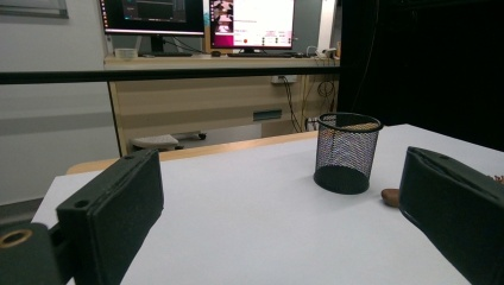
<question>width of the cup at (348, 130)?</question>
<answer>3.0 in</answer>
